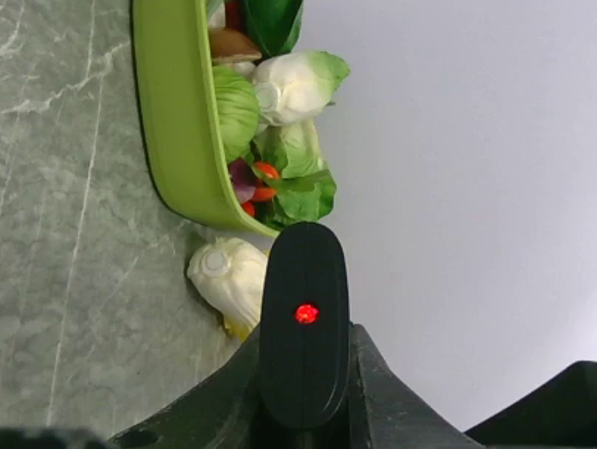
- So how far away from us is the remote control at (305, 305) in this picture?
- Depth: 9.7 cm.
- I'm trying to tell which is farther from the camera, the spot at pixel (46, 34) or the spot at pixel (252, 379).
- The spot at pixel (46, 34) is deeper.
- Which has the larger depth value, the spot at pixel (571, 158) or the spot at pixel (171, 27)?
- The spot at pixel (571, 158) is deeper.
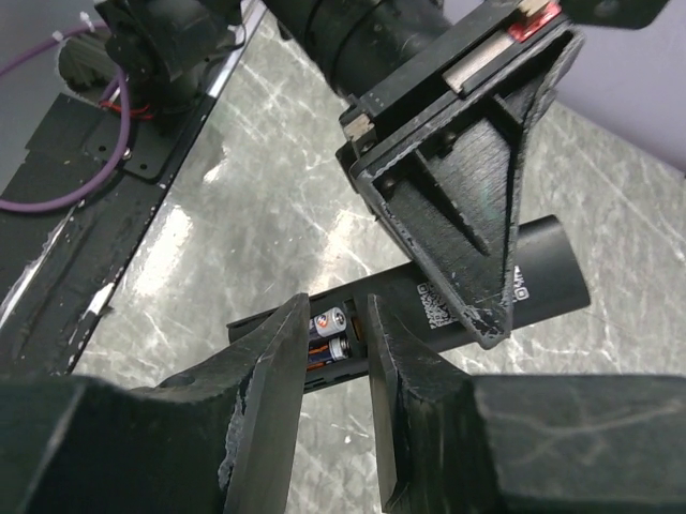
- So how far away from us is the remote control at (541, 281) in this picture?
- Depth: 16.4 cm.
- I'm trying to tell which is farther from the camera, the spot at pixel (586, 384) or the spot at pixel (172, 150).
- The spot at pixel (172, 150) is deeper.
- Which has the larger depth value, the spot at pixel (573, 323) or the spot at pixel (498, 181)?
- The spot at pixel (573, 323) is deeper.
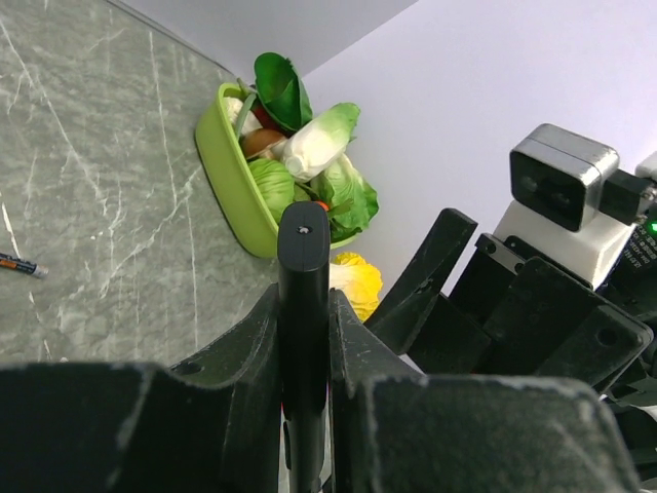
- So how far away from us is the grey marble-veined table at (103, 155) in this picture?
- Depth: 43.4 cm.
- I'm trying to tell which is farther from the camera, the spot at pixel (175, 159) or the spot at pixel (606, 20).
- The spot at pixel (606, 20) is deeper.
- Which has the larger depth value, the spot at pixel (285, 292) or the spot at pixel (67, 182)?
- The spot at pixel (67, 182) is deeper.
